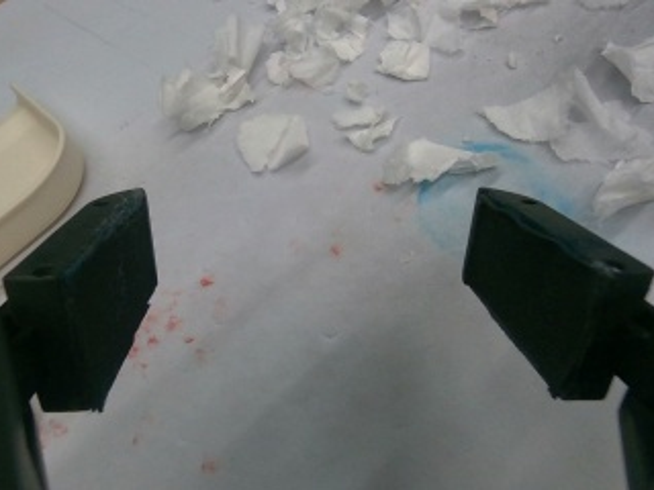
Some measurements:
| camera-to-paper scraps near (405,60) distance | 193 mm |
